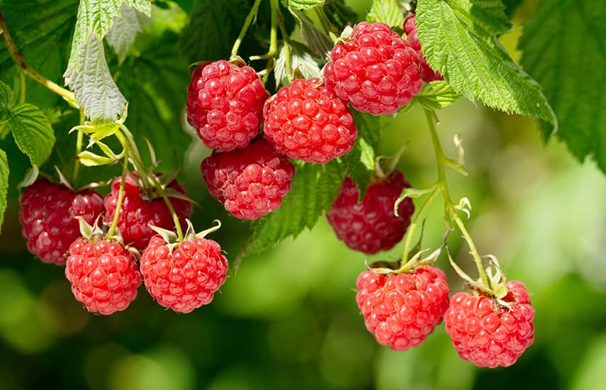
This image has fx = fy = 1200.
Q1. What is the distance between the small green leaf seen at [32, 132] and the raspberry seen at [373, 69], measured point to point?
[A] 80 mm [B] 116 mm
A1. [A] 80 mm

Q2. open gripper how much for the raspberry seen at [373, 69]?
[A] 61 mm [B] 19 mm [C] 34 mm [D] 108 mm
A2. [B] 19 mm

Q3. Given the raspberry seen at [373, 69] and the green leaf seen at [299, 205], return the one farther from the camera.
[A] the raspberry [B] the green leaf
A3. [B] the green leaf

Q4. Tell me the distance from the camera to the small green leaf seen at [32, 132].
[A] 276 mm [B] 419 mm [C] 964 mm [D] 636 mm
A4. [A] 276 mm

